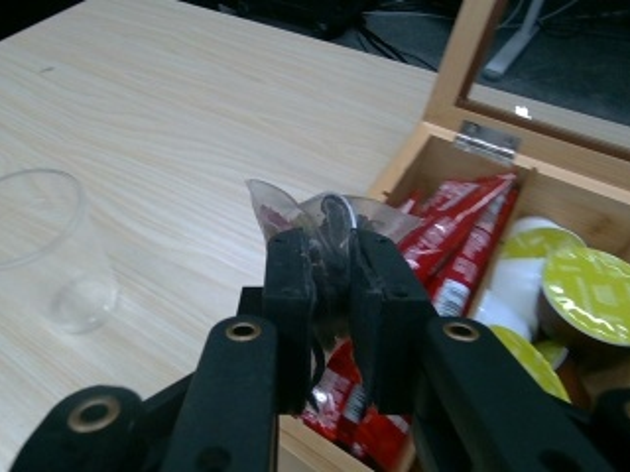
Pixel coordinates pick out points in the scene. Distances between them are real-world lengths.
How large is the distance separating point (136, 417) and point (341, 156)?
1.150ft

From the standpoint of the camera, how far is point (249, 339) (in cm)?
6.8

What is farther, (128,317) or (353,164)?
(353,164)

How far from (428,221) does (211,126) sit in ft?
0.857

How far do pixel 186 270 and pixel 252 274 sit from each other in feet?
0.162

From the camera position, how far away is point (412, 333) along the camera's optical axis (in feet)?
0.257

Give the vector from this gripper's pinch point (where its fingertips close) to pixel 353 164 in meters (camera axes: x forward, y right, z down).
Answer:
(0.271, 0.032, -0.070)

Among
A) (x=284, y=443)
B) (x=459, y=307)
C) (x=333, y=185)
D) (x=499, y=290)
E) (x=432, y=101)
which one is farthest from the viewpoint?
(x=333, y=185)

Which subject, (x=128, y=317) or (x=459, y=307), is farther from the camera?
(x=128, y=317)

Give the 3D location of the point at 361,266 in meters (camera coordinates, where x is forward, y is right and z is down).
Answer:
(0.091, 0.010, 0.006)

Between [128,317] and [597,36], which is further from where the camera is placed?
[597,36]

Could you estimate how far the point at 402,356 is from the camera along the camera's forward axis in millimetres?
79

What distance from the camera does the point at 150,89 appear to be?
45.3 cm

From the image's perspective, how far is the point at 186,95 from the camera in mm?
447

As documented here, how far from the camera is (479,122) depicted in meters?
0.292

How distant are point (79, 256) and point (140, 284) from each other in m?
0.075

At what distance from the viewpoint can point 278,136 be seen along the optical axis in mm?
406

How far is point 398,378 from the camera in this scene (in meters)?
0.081

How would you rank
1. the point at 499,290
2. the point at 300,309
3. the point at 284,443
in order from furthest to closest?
the point at 499,290 > the point at 284,443 > the point at 300,309

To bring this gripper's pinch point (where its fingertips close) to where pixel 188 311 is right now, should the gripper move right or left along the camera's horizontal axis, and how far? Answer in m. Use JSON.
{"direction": "left", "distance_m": 0.089}

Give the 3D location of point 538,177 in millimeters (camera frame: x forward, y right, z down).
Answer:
(280, 142, -37)

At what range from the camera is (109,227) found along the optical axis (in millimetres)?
332

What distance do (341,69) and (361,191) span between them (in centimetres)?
19.0

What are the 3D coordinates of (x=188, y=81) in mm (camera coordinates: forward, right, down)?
(465, -141, -171)

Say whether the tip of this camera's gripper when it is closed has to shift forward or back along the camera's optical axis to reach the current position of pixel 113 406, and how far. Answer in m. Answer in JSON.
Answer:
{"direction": "back", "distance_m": 0.056}

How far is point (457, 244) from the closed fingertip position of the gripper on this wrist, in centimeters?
14.3

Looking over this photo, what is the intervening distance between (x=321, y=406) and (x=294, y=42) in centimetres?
44.7
